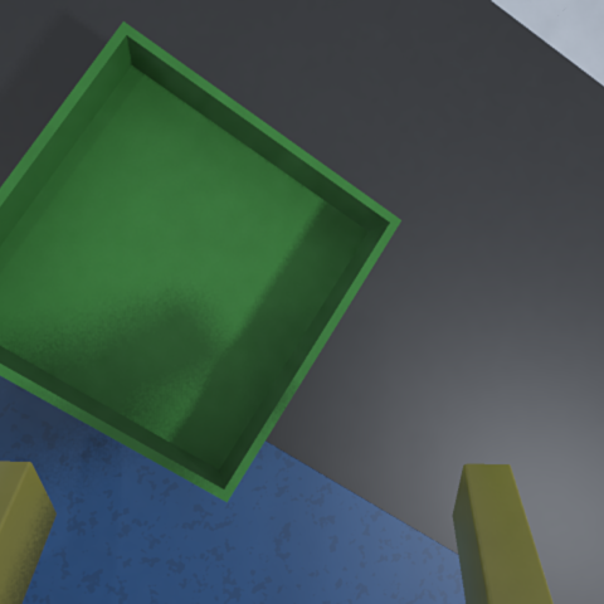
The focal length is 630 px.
In this image, the depth of the tray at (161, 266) is roughly 0.19 m.
Measured left/right from the fingertips, the tray sits 0.03 m to the left.
Laterally, point (397, 83) lies away from the gripper tips by 0.04 m to the right.
Relative to the jaws, the side-to-side position of point (415, 503) is 0.04 m to the right.
